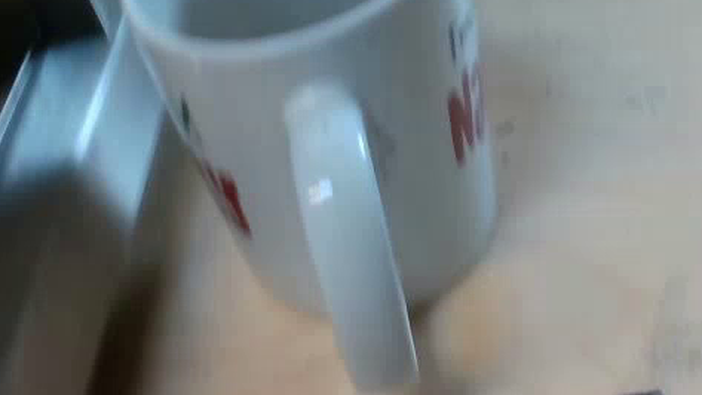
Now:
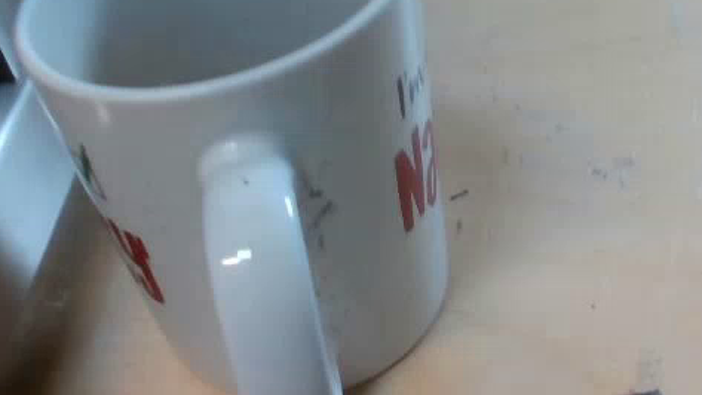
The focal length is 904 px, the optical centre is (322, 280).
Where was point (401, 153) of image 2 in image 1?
[453, 93]
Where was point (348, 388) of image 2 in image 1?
[411, 307]
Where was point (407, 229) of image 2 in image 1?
[459, 163]
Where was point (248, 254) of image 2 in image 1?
[330, 192]
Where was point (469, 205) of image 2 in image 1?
[515, 137]
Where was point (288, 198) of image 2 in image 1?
[359, 141]
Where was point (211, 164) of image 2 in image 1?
[293, 109]
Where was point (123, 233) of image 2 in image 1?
[217, 174]
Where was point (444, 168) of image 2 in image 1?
[492, 108]
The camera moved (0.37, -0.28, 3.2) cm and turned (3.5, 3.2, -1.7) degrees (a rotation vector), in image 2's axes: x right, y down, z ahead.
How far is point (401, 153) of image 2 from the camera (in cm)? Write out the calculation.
Match in image 1: (453, 93)
Lens distortion: small
Without the rotation = (453, 93) rotated by (-3.5, -3.2, 1.7) degrees = (405, 154)
Shift in x = 405 − 401 = 4 px, too small to triangulate
Depth ≈ 18.9 cm
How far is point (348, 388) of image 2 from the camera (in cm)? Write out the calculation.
Match in image 1: (411, 307)
Lens distortion: small
Without the rotation = (411, 307) rotated by (-3.5, -3.2, 1.7) degrees = (359, 364)
Shift in y = 364 − 388 = -24 px
Pixels from centre = 364 − 280 = 84 px
Depth = (focal length × move down − pixels from centre × move ahead) ÷ shift = (904 × (-0.28) − 84 × 3.2) ÷ (-24) = (-253.12 − 268.8) ÷ (-24) = -521.92 ÷ (-24) = 21.7 cm
